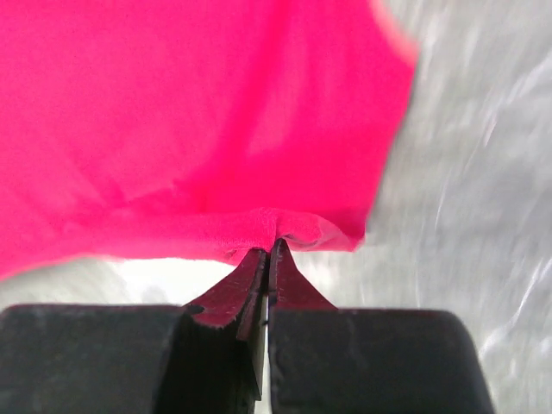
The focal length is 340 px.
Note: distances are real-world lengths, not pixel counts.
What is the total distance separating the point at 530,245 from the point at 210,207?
0.838 ft

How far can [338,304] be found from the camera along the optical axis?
285 millimetres

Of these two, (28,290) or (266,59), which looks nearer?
(266,59)

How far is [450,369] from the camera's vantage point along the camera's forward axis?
0.03 m

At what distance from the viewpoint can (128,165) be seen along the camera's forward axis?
292 mm

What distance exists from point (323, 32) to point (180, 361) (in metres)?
0.27

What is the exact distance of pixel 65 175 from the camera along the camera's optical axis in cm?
30.0

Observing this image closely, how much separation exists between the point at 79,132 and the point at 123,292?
0.15 m

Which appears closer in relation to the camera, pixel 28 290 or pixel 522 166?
pixel 522 166

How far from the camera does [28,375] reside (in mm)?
30

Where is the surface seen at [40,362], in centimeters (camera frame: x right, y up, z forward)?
(-2.2, -1.4, 3.1)

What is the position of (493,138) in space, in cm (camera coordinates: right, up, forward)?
(15.8, 5.0, 25.2)

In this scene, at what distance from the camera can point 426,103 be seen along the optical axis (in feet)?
0.84

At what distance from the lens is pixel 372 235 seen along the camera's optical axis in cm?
27.4

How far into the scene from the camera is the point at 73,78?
0.956 feet

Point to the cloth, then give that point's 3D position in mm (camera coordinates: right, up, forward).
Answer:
[198,112], at (-69, 76, 279)

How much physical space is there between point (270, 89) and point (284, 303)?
223 mm

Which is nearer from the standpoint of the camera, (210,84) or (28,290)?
(210,84)
